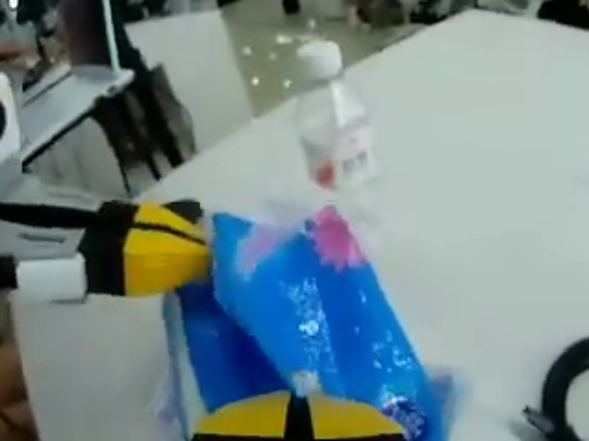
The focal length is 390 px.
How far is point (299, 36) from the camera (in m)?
3.71
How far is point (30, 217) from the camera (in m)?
0.17
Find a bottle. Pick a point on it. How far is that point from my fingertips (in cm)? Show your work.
Where the fingertips would meet: pixel (329, 384), depth: about 12.8 cm
Bottle: pixel (336, 134), depth: about 28.9 cm
Ahead = object depth - fingertip depth = 28.9 - 12.8 = 16.1 cm
Right of the fingertips: about 1.8 cm
Down from the fingertips: about -12.3 cm
Straight-line distance = sqrt(ahead^2 + right^2 + down^2) = sqrt(16.1^2 + 1.8^2 + (-12.3)^2) = 20.3 cm
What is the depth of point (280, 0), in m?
4.30
